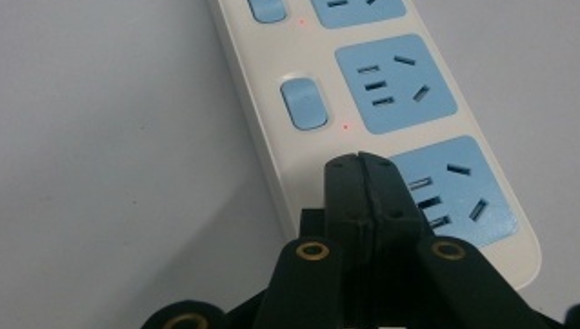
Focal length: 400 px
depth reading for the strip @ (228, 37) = 5.5 in
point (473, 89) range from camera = 6.7 in
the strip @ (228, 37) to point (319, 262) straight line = 3.8 in
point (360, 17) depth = 5.5 in
